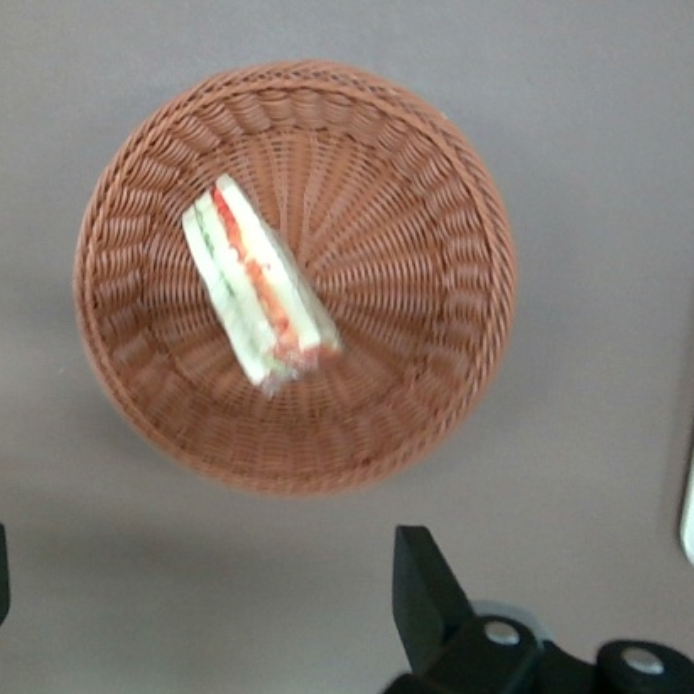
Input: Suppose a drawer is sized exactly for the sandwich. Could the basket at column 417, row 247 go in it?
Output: no
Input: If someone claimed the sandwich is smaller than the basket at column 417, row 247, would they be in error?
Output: no
